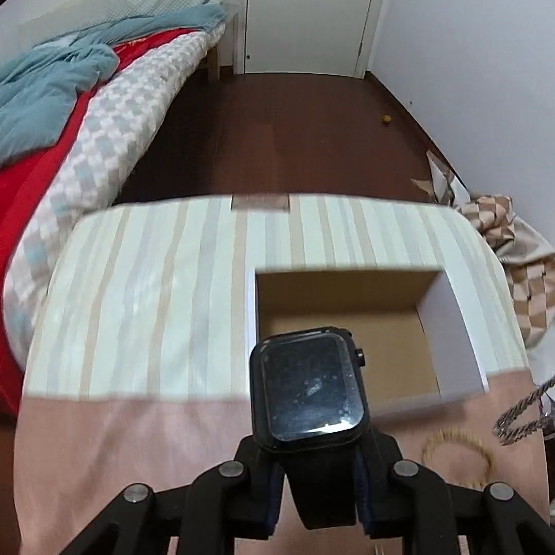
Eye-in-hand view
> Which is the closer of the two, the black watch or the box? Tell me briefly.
The black watch is the nearer one.
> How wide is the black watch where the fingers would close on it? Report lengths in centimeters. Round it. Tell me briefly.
roughly 3 centimeters
